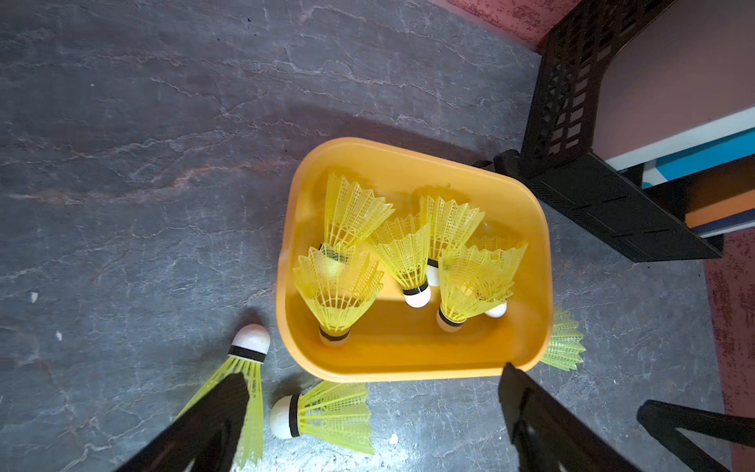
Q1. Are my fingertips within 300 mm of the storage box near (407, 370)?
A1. Yes

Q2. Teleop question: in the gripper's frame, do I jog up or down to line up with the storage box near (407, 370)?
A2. Down

